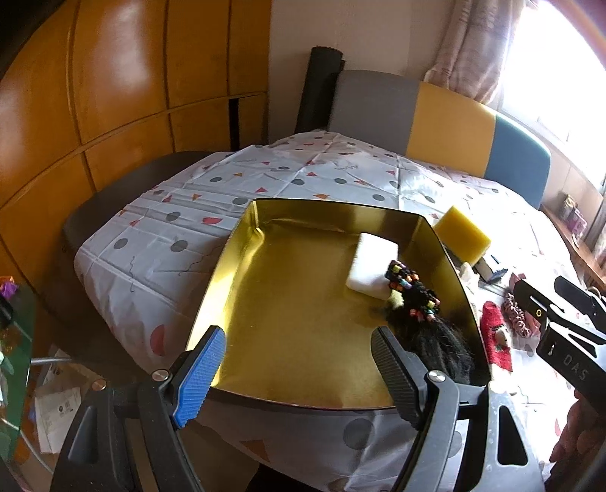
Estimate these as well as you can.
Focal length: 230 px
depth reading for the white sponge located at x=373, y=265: 28 centimetres
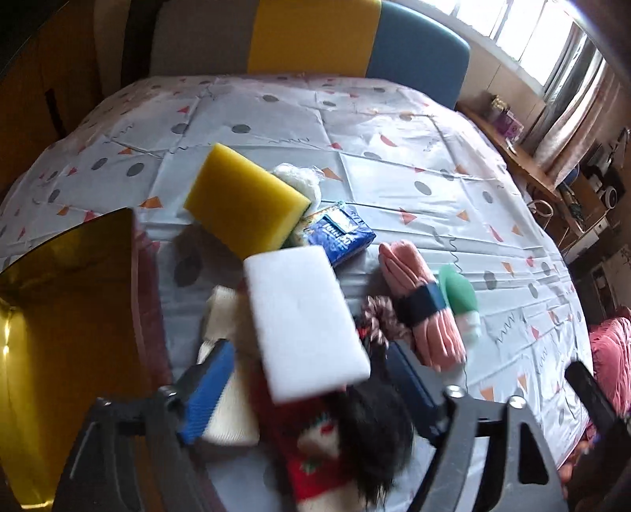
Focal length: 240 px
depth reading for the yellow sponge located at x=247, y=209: 18 centimetres
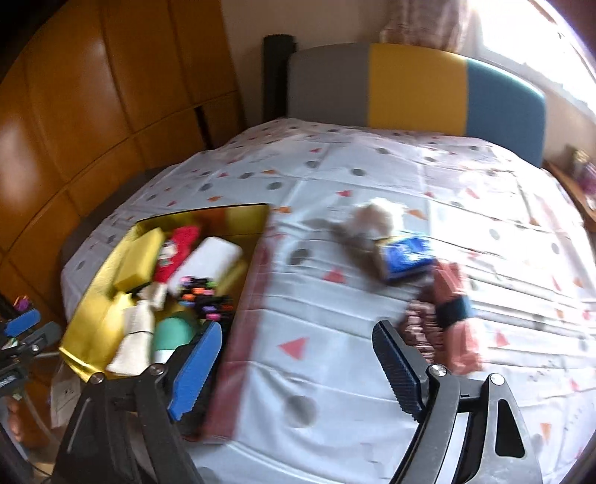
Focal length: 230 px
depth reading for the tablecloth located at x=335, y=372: 19 centimetres
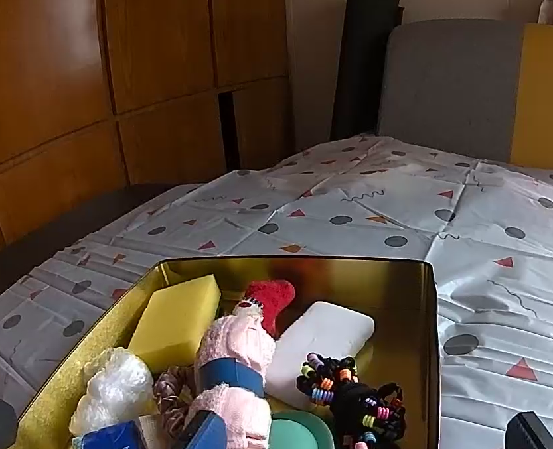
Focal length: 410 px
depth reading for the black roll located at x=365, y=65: 115 centimetres
